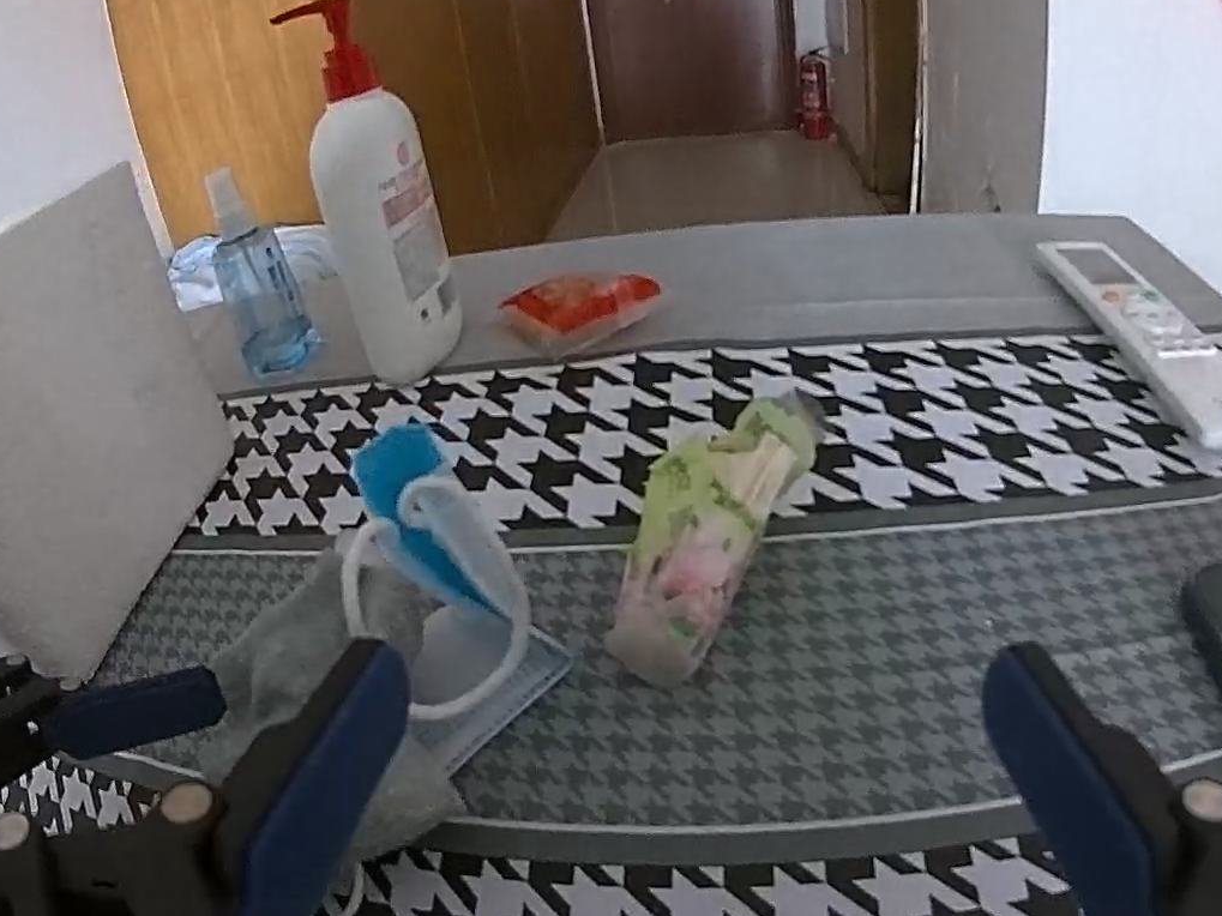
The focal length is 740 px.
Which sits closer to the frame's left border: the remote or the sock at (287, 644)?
the sock

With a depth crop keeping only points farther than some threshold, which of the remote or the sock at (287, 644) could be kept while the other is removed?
the remote

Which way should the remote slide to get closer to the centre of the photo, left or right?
left

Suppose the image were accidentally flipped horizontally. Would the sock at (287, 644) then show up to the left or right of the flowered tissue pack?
right

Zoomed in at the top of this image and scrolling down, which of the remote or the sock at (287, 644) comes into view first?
the remote

